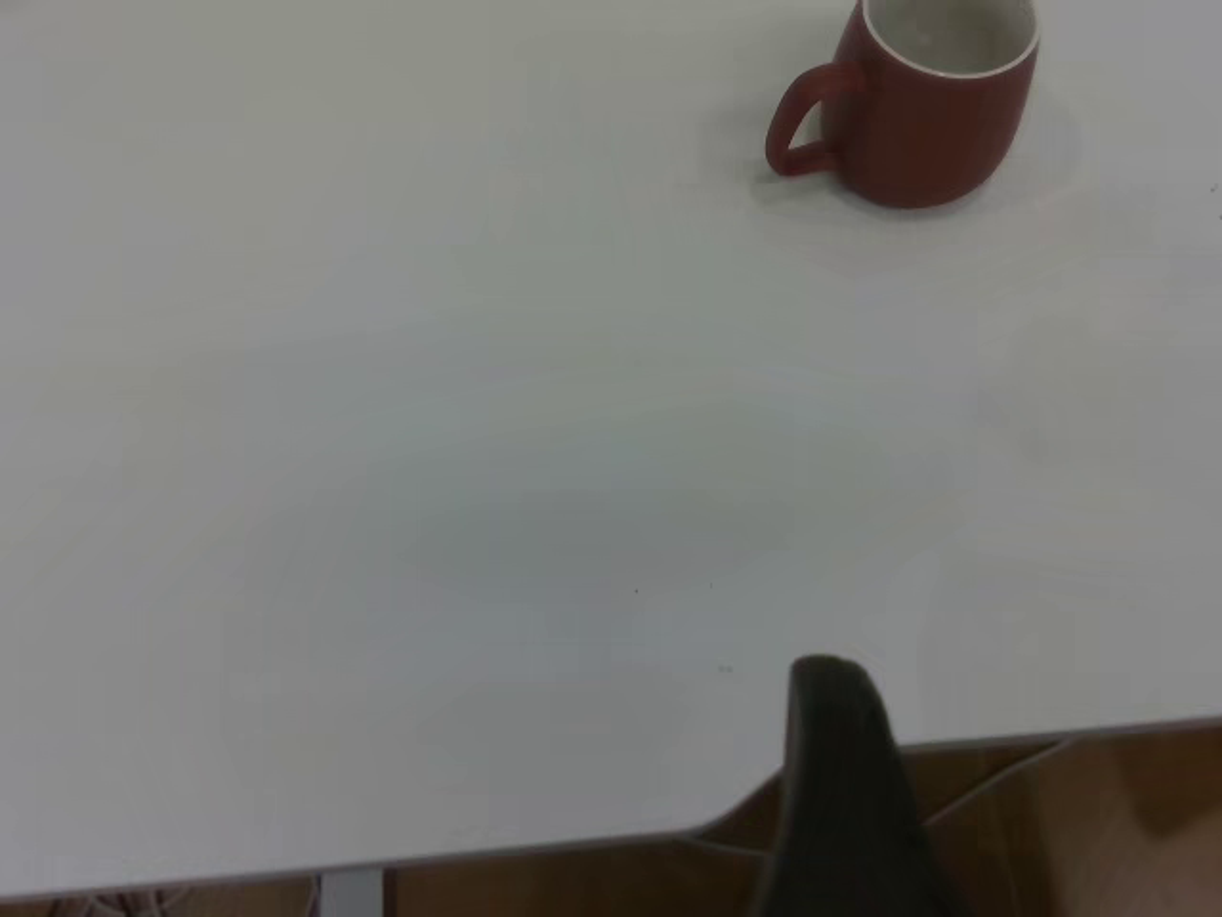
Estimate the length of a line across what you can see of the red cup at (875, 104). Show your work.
Actual size ≈ 10.9 cm
Edge pixels: (779, 104), (1024, 104)
Apparent size = 1024 − 779 = 245 px
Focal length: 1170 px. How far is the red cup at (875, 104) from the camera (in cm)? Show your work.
Depth = focal length × actual size / apparent size = 1170 × 10.9 / 245 = 52.1 cm
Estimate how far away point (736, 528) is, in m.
0.512
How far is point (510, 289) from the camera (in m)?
0.566
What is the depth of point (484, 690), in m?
0.480
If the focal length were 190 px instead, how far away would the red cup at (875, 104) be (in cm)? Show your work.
Depth = focal length × actual size / apparent size = 190 × 10.9 / 245 = 8.5 cm
